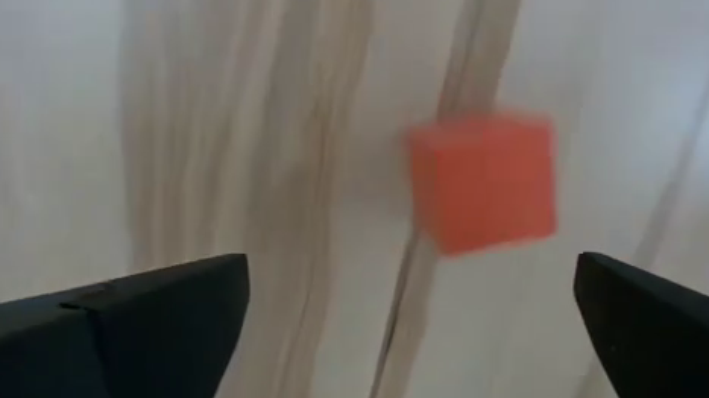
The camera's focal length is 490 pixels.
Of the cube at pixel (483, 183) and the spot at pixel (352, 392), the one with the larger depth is the spot at pixel (352, 392).
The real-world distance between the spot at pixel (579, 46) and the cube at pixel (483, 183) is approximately 6.9 cm.
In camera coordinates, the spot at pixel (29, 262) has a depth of 15.7 cm.
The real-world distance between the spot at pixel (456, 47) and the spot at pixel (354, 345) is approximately 11.2 cm.
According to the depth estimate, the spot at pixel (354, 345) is 18.3 cm from the camera.
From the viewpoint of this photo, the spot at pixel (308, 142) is 16.2 cm away.
